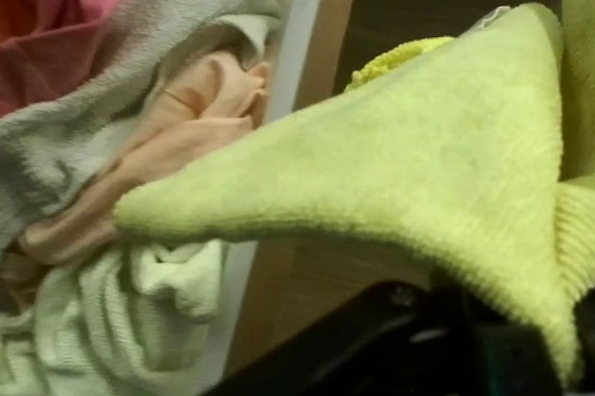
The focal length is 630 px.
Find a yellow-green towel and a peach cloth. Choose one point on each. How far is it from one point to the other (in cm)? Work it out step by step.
Yellow-green towel: pixel (487, 160), depth ≈ 12.8 cm
Peach cloth: pixel (205, 111), depth ≈ 35.4 cm
Difference across the image ≈ 12.7 cm
Depth difference = 35.4 - 12.8 = 22.6 cm
Total distance = sqrt(difference across the image^2 + depth difference^2) = sqrt(12.7^2 + 22.6^2) = 25.9 cm
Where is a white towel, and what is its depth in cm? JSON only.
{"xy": [27, 163], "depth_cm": 33.2}
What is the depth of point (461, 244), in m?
0.117
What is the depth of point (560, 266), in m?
0.125
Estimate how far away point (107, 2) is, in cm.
31.3
